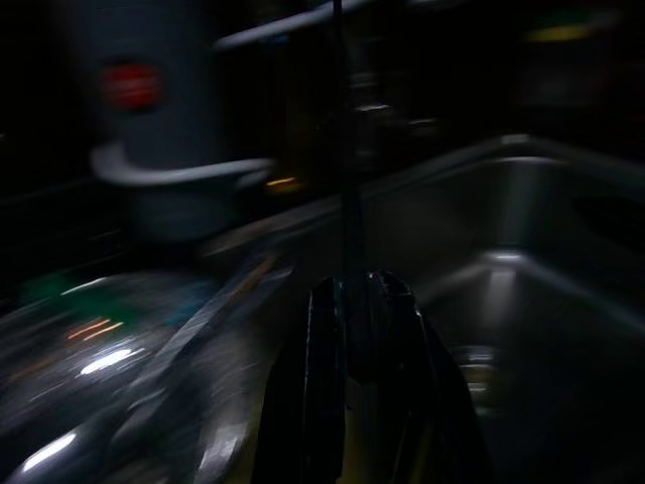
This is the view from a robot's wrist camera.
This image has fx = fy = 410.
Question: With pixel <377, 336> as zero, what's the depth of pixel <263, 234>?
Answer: Estimated 37 cm.

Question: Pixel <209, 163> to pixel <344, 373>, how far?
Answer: 35 cm

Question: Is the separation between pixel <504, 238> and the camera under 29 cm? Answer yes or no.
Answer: No

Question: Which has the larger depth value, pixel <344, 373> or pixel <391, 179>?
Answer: Pixel <391, 179> is the more distant one.

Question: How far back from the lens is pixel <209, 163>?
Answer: Maybe 40 cm.

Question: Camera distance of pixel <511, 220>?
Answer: 61 cm from the camera.

